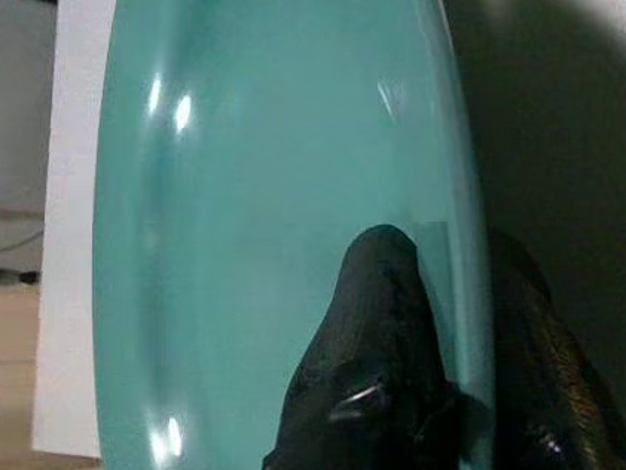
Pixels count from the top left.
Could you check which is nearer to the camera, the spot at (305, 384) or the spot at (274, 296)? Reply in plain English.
The spot at (305, 384), it seems.
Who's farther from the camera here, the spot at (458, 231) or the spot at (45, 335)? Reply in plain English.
Looks like the spot at (45, 335).
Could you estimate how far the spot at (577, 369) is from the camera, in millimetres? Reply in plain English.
I'd estimate 63 mm.
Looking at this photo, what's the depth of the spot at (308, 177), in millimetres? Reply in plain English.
Roughly 132 mm from the viewpoint.
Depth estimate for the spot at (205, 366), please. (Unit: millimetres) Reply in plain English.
The camera is 191 mm from the spot at (205, 366).
